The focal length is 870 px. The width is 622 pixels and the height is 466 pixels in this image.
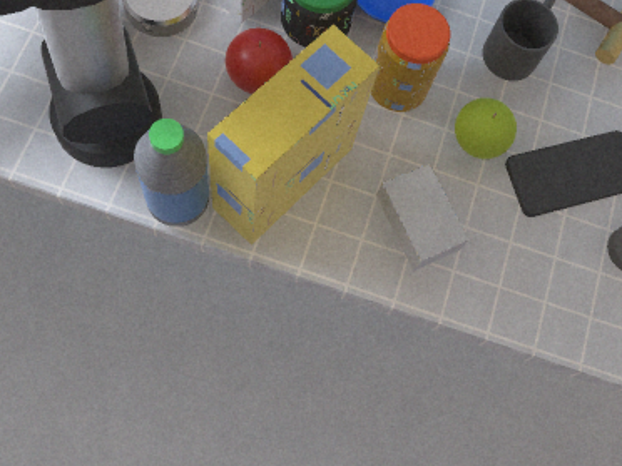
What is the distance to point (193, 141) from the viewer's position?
2.720 feet

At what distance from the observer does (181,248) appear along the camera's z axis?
184.7cm

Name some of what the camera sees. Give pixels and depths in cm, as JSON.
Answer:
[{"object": "phone", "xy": [574, 172], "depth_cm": 100.0}]

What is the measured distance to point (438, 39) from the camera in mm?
890

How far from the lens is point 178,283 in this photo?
5.993ft

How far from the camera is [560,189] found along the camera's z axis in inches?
39.10

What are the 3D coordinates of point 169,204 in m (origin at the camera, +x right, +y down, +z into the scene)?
(-0.139, -0.029, 0.879)

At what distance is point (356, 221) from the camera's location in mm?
971

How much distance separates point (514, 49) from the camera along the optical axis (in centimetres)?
96.9

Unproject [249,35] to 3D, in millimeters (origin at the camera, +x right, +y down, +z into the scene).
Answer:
(-67, -218, 951)

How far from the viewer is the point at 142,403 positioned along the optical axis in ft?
5.766
